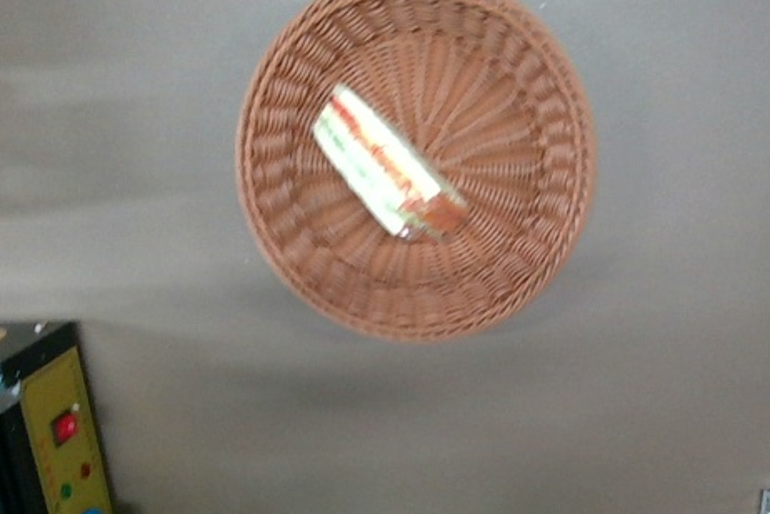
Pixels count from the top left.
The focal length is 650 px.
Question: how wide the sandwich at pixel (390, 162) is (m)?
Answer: 0.055 meters wide.

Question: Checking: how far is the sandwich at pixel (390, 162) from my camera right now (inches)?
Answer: 18.8 inches.

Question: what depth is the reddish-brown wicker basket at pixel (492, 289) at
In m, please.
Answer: About 0.581 meters.

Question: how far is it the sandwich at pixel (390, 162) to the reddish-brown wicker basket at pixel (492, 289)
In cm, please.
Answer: Approximately 15.7 centimeters.

